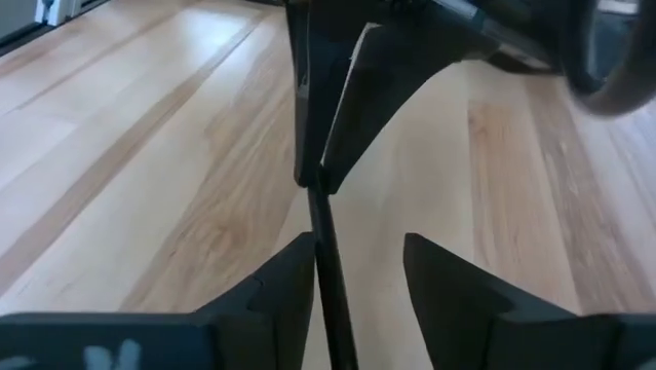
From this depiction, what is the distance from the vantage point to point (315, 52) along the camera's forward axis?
0.349 feet

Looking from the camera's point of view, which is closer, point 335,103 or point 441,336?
point 441,336

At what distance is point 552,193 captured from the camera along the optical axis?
0.179m

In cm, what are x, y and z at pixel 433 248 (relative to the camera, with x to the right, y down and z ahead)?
(2.9, 1.7, 9.1)

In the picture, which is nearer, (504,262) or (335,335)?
(335,335)

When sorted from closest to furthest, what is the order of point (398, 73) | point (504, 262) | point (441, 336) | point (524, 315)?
point (524, 315) < point (441, 336) < point (398, 73) < point (504, 262)

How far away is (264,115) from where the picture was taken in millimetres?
206

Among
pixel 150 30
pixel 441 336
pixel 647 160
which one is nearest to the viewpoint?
pixel 441 336

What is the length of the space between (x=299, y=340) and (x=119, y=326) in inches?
2.01

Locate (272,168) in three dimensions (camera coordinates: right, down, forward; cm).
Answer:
(-2.9, -0.9, 17.7)

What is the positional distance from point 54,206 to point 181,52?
0.147 meters

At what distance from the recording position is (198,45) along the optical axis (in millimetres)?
257

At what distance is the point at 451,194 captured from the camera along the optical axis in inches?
6.83

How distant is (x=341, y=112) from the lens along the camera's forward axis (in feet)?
0.385

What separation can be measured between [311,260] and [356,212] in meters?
0.074

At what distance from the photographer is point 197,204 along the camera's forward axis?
0.158 metres

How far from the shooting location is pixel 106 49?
0.243 m

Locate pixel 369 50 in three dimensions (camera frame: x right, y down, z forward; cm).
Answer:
(1.3, -4.3, 10.6)

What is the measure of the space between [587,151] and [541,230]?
0.275 ft

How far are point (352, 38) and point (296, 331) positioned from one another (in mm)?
85

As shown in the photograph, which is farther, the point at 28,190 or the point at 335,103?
the point at 28,190

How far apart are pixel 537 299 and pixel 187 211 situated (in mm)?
140

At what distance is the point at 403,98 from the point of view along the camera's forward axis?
118 millimetres
